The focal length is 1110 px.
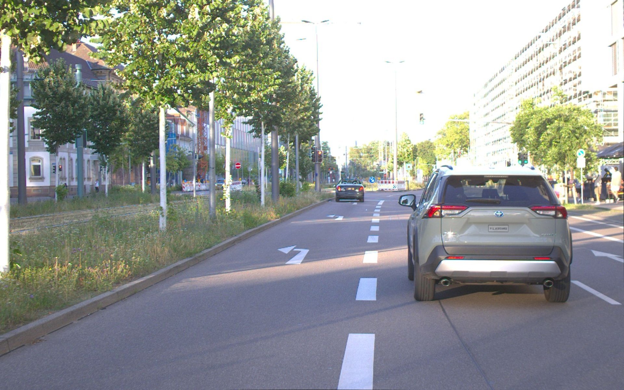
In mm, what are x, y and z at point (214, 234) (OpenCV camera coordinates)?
(-1970, 904, 23109)

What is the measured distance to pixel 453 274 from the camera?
1205cm

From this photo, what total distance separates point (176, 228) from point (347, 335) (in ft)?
42.1

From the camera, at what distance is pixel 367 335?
420 inches

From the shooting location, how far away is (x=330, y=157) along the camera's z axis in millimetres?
78854

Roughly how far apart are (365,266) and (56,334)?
335 inches

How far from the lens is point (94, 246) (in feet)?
59.3

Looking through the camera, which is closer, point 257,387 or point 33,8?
point 257,387

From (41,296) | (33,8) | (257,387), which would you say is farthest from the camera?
(33,8)

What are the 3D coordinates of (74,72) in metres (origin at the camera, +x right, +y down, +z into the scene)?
(-11.48, -5.73, 54.22)

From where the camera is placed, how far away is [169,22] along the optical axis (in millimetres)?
22397

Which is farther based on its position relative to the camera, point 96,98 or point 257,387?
point 96,98

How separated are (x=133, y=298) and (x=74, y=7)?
356 centimetres

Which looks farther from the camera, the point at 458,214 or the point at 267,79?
the point at 267,79

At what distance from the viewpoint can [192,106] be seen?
917 inches

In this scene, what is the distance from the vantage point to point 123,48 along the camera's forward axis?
22283 millimetres

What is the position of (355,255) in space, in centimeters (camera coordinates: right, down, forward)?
(85, 120, 2073)

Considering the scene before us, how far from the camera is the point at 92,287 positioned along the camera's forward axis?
537 inches

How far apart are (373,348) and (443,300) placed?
309 cm

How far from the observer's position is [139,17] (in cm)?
2221

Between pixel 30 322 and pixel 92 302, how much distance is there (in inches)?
69.2

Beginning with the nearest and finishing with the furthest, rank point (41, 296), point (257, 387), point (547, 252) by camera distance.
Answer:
point (257, 387), point (41, 296), point (547, 252)

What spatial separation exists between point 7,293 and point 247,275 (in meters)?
6.57
